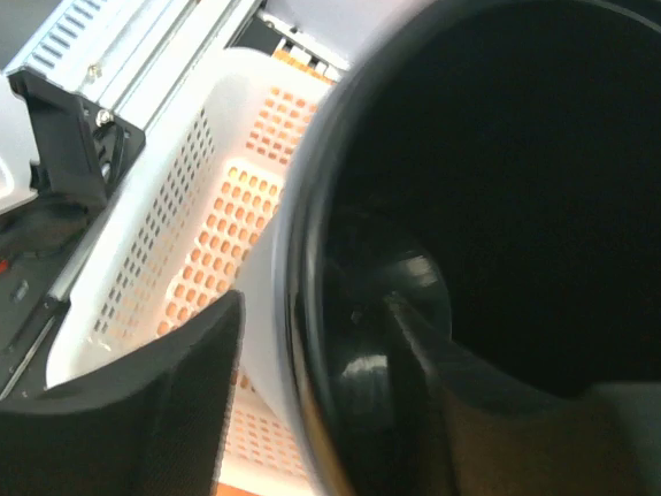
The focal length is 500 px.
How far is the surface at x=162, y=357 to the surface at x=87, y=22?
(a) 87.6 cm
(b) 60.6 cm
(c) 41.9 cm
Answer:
(c) 41.9 cm
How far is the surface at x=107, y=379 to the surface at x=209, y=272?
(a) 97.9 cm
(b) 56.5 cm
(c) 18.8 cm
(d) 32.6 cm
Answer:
(d) 32.6 cm
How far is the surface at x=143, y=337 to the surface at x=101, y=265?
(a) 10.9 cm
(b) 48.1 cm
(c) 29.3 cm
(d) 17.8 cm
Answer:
(a) 10.9 cm
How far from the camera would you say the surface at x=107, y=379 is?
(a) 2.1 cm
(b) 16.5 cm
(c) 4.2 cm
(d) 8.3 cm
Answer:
(d) 8.3 cm
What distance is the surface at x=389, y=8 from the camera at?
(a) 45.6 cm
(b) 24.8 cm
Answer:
(a) 45.6 cm
